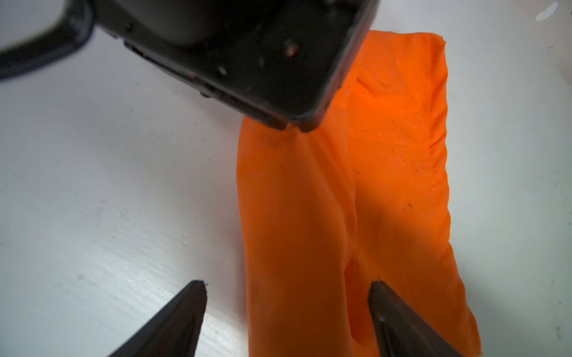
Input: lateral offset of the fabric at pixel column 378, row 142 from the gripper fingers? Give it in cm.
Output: Probably 9.7 cm to the right.
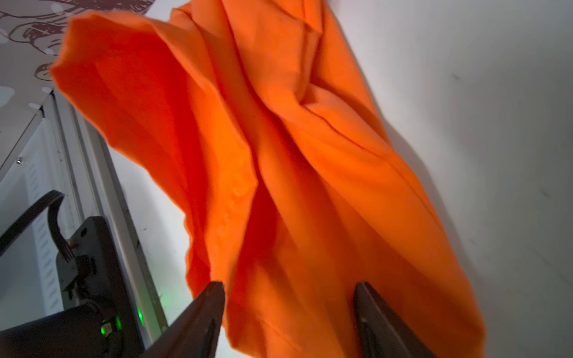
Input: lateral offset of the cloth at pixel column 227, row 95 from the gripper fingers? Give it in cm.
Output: Probably 3.2 cm to the left.
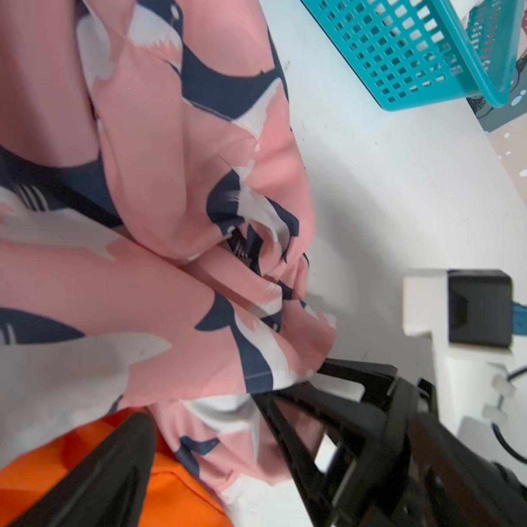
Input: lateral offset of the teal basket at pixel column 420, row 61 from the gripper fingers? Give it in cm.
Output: Probably 11.4 cm to the right.
